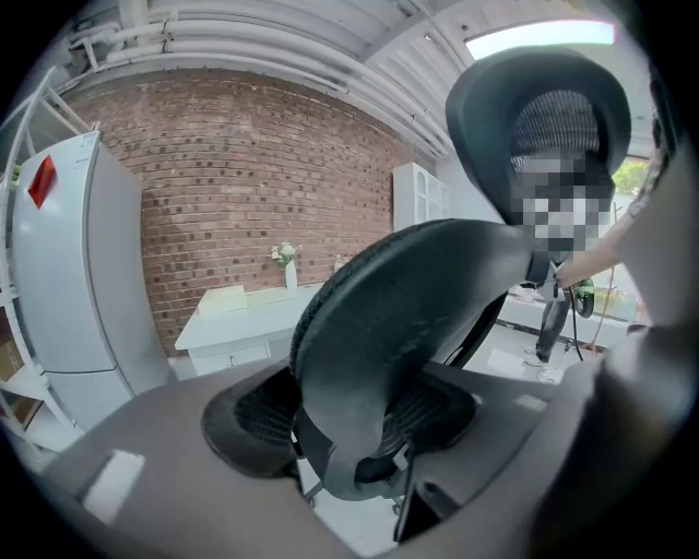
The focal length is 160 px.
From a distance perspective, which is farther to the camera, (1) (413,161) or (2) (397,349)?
(1) (413,161)

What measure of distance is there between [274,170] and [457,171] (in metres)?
2.674

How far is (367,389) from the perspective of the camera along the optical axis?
0.070 meters

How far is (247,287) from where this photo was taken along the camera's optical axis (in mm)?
1056

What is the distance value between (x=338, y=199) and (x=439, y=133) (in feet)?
5.652

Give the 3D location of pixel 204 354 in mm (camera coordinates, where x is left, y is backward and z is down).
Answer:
(559, -497, 308)

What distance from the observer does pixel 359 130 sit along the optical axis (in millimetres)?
1366

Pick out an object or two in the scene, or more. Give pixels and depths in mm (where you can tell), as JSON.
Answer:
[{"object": "headrest", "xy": [546, 119]}, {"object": "backrest", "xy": [404, 318], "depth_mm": 64}]

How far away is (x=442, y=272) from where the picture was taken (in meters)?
0.062

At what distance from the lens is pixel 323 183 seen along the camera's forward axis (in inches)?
49.73

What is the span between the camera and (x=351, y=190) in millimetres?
1431

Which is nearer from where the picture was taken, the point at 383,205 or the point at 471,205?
the point at 383,205

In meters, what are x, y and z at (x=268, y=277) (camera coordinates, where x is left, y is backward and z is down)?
(0.570, -1.135, 0.009)

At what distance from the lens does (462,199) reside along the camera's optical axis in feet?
6.999

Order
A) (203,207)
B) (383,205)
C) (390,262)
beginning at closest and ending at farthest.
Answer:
(390,262) → (203,207) → (383,205)

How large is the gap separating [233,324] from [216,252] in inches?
22.84

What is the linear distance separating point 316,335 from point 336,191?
1.500m

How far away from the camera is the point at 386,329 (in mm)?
64
